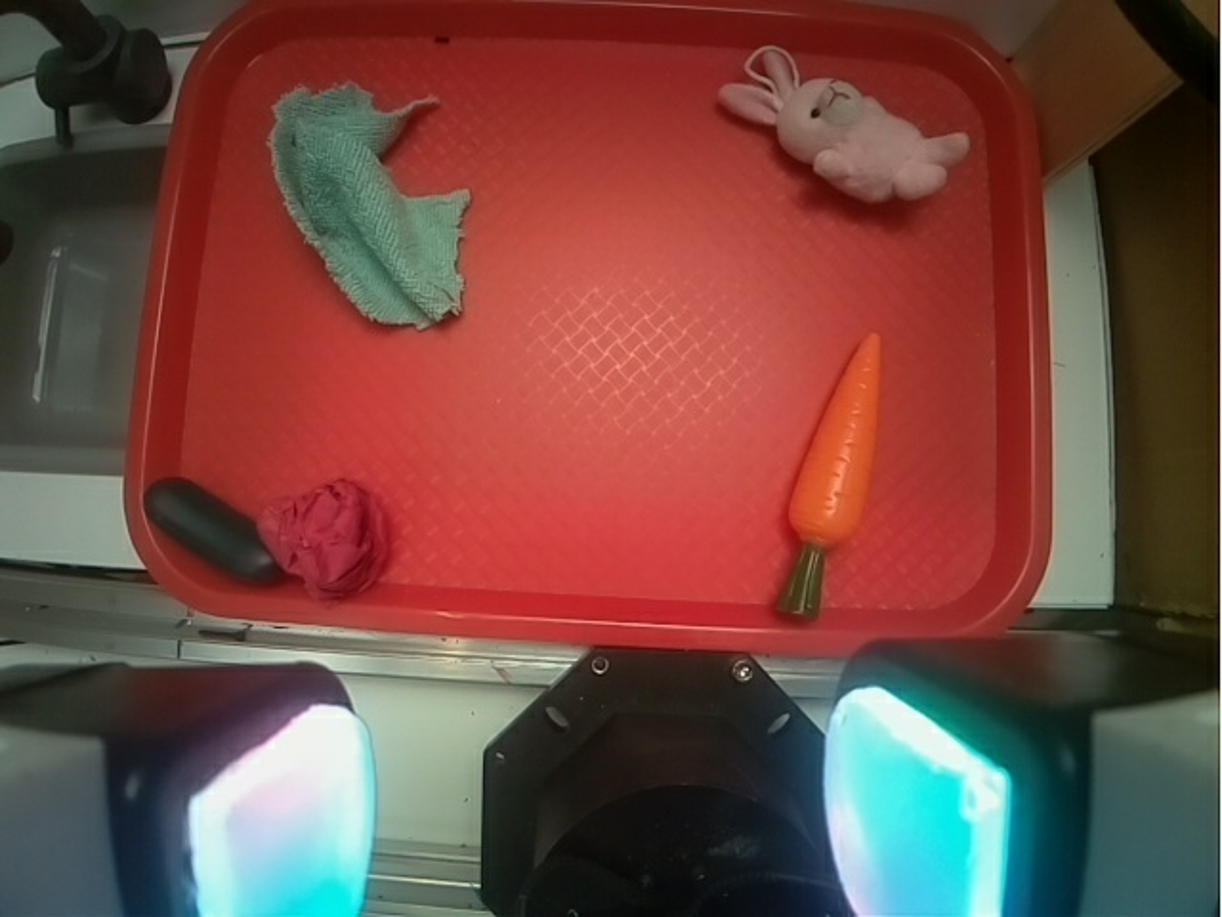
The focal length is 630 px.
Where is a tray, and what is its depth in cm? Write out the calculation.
Location: (575, 612)
Edge pixels: (144, 327), (1047, 327)
Size in pixels = 1047 − 144 = 903 px
True size ≈ 42.0 cm
Distance = focal length × true size / size in pixels = 630 × 42.0 / 903 = 29.3 cm
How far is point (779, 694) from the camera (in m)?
0.261
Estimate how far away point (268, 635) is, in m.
0.294
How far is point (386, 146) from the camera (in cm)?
29.7
